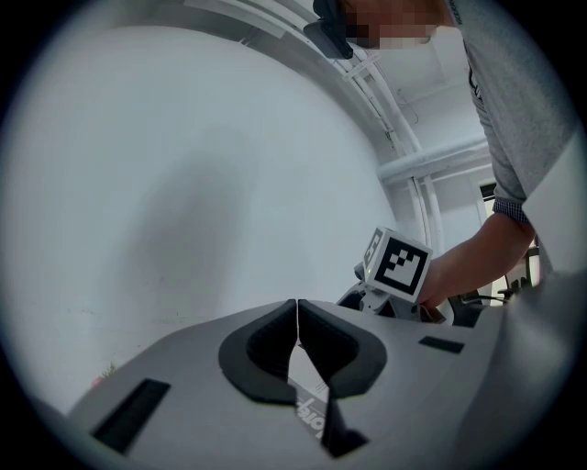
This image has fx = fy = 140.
Prompt: Estimate how far from the lens the point at x=313, y=254 is.
Response: 0.522m

Prompt: Estimate how far from the lens the point at x=348, y=265 is.
Response: 0.662m

Prompt: Estimate how far from the lens the point at x=192, y=245 is.
Response: 0.281m

